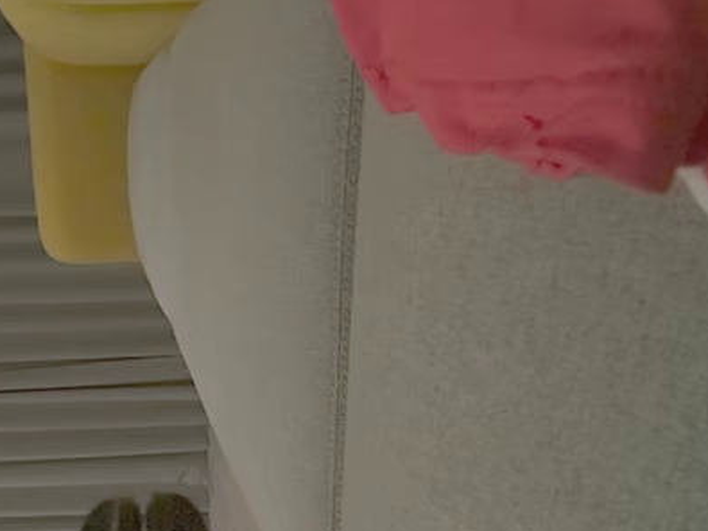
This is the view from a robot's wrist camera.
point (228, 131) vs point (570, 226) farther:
point (228, 131)
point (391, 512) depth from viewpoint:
33 centimeters
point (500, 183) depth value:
25 centimeters
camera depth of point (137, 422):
379 centimeters
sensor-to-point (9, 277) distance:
356 centimeters
